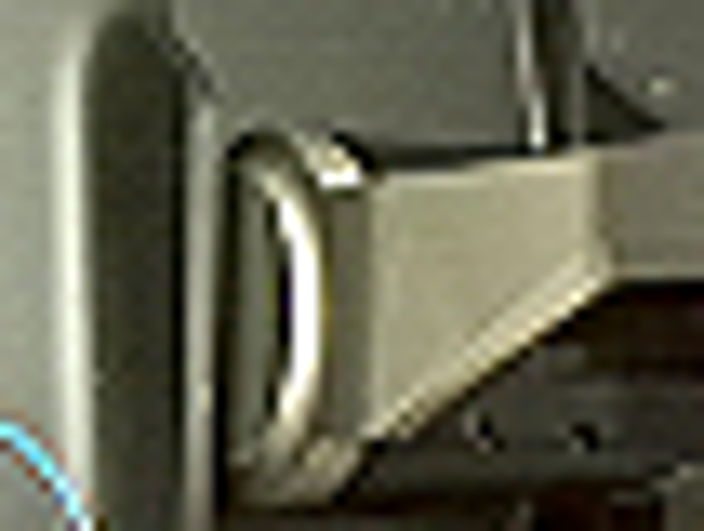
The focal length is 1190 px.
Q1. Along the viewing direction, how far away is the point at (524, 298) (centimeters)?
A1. Its depth is about 29.8 centimeters.

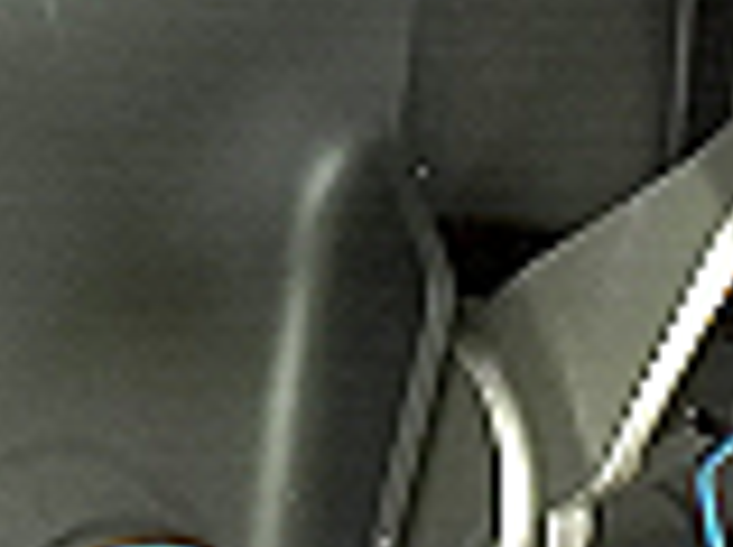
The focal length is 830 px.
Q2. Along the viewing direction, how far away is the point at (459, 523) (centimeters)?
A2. Its depth is about 28.1 centimeters.

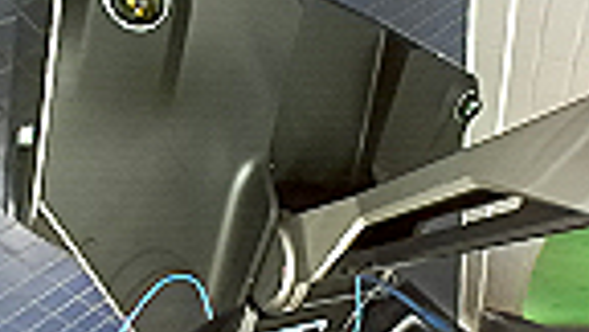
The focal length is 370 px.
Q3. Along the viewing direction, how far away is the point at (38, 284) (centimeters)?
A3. Its depth is about 66.2 centimeters.

